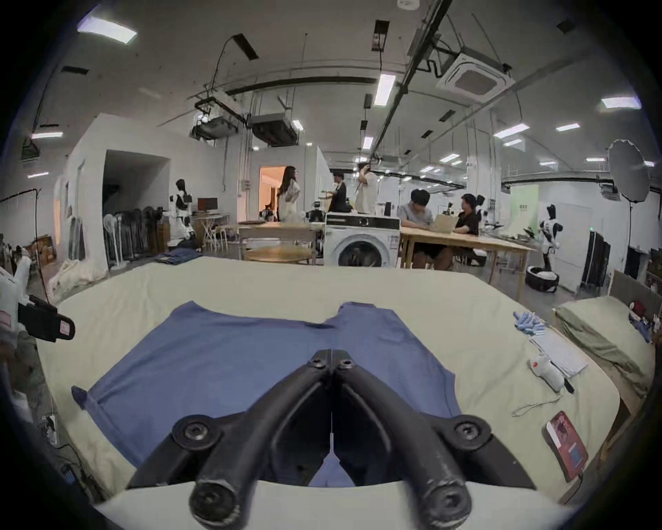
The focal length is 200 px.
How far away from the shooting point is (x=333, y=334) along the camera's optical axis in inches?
16.90

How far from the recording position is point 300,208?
6.29 metres

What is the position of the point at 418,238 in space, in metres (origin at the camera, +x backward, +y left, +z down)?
(-1.466, -0.704, -0.213)

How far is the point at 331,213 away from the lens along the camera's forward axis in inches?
57.60

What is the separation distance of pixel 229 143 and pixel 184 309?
6.76 m

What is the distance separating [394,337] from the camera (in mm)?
422

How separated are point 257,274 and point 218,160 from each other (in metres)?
6.44

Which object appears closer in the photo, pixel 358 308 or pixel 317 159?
pixel 358 308

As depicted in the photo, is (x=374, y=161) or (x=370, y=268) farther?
(x=374, y=161)

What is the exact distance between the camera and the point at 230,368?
30.4 cm

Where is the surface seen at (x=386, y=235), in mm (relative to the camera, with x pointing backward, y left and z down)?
(-1460, -426, -225)

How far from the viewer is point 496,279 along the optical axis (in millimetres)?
2799

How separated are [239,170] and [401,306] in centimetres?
647.4

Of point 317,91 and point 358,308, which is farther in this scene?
point 317,91

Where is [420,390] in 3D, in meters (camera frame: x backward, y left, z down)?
(-0.270, -0.154, 0.215)

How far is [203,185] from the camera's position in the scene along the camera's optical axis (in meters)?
4.71

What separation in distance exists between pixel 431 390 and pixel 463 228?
2.32m

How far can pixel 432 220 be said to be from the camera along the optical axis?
222.3 cm

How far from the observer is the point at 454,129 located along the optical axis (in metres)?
4.89

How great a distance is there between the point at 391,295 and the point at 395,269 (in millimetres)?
391

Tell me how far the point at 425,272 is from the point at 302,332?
0.85 meters

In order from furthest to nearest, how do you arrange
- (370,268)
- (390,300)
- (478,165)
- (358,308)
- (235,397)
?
(478,165)
(370,268)
(390,300)
(358,308)
(235,397)

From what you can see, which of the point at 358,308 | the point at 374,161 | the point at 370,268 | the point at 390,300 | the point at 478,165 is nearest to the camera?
the point at 358,308
